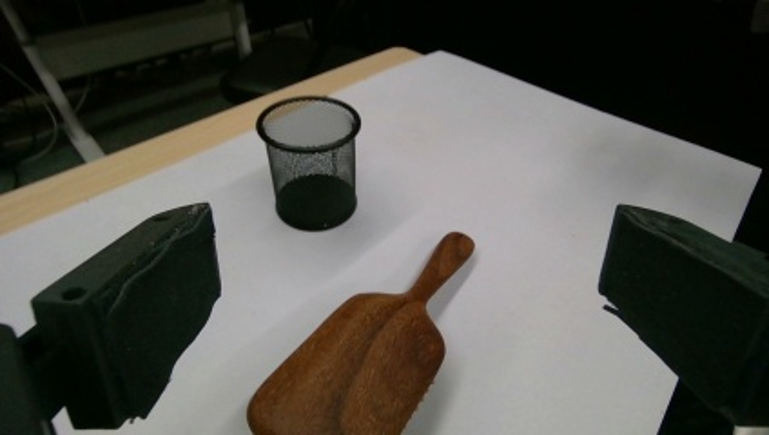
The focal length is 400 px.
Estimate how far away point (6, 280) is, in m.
0.325
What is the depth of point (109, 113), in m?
1.652
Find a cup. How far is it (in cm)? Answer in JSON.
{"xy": [309, 164], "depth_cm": 32.7}
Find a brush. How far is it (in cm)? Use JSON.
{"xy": [363, 363], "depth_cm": 24.3}
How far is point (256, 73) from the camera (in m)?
1.074
